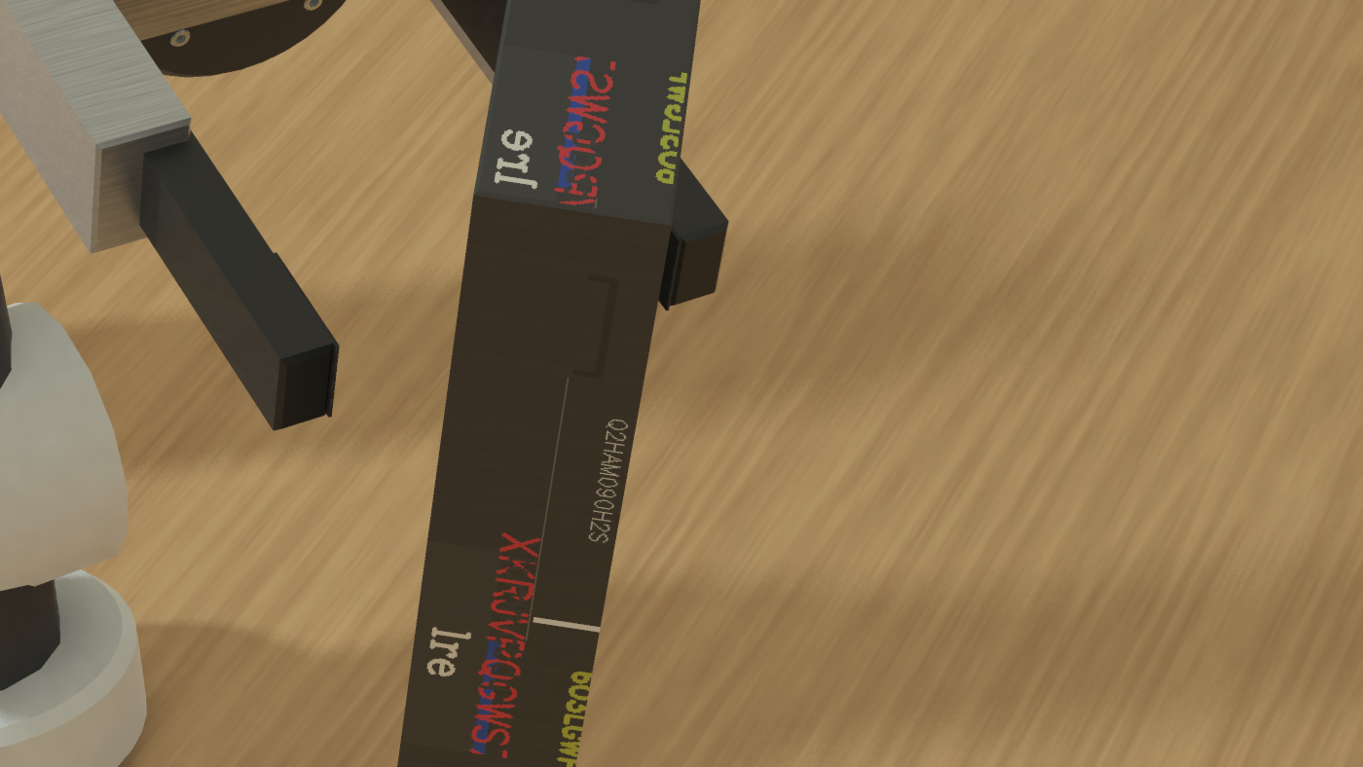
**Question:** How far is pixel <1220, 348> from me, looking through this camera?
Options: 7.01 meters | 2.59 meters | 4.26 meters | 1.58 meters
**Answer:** 1.58 meters

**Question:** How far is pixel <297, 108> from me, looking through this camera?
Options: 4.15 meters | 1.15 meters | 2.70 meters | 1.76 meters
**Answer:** 1.76 meters

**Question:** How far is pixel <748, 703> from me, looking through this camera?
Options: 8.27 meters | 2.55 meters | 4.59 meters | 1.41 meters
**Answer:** 1.41 meters

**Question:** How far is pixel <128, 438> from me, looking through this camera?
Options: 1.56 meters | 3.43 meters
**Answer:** 1.56 meters

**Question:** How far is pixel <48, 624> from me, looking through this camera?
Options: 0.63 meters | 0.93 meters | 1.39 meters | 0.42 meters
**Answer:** 1.39 meters

